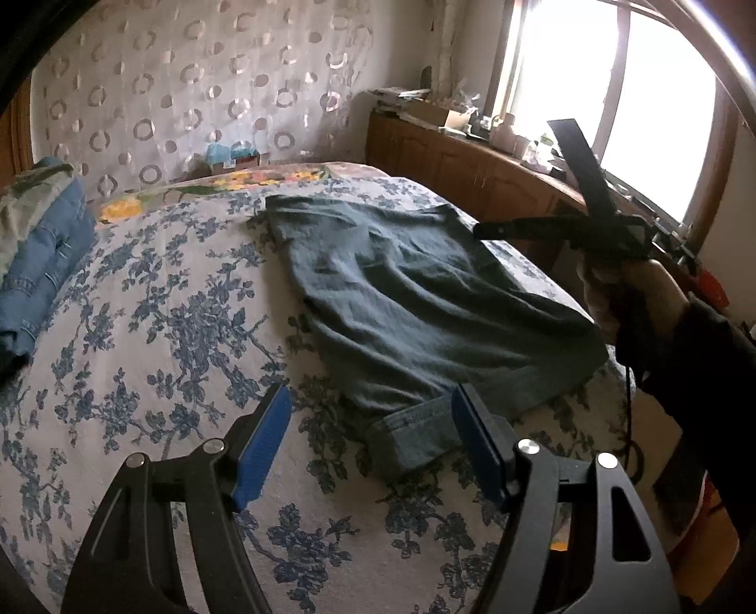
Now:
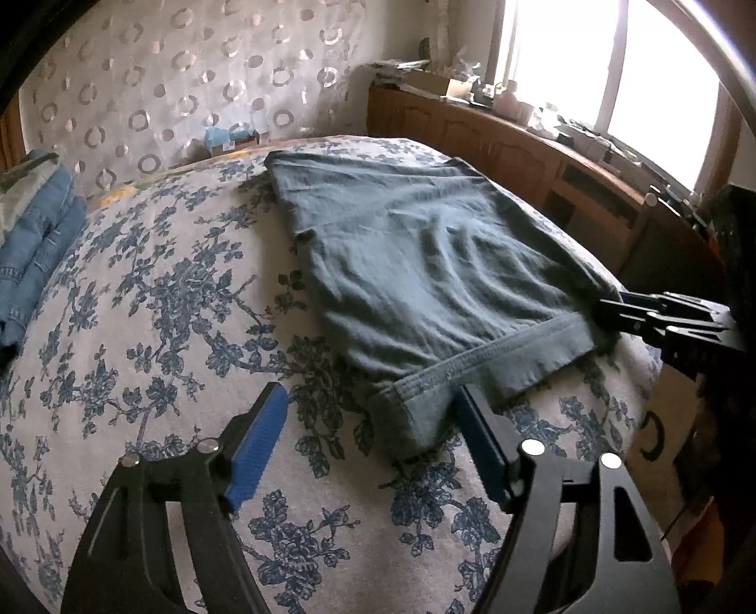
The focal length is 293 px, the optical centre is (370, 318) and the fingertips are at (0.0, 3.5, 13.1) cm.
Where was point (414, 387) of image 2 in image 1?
[400, 420]
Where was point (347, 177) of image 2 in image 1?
[345, 223]
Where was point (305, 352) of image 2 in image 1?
[313, 389]
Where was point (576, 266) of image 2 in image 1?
[553, 314]
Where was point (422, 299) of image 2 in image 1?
[411, 346]
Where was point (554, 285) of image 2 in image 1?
[530, 333]
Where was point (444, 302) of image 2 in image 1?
[430, 350]
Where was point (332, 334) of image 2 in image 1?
[336, 374]
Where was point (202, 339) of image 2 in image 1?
[221, 372]
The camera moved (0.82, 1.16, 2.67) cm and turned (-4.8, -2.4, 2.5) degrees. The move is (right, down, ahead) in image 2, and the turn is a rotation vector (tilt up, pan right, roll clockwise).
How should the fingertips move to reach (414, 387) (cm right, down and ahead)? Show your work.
In image 1: (400, 420)
Lens distortion: small
Corrected for the turn = (400, 420) rotated by (4.8, 2.4, -2.5) degrees = (415, 392)
Disparity in y = 392 − 387 = 5 px, too small to triangulate
Depth ≈ 11.2 cm
Right of the camera = (x − centre x) × depth / focal length = (414 − 370) × 11.2 / 293 = 1.7 cm
Down from the camera = (y − centre y) × depth / focal length = (387 − 318) × 11.2 / 293 = 2.6 cm
From the fingertips = (right, down, depth) − fingertips = (1.7, 2.6, 11.2) − (0.0, 3.5, 13.1) = (1.7, -0.9, -1.9) cm
Between the fingers? maybe
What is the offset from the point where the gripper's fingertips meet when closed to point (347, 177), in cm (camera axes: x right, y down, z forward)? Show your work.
In image 1: (345, 223)
Lens distortion: too large to triangulate
Depth ≈ 24.9 cm
Right of the camera ≈ -2.0 cm
Down from the camera ≈ -13.1 cm
From the fingertips = (right, down, depth) − fingertips = (-2.0, -13.1, 24.9) − (0.0, 3.5, 13.1) = (-2.0, -16.6, 11.8) cm
Between the fingers? no
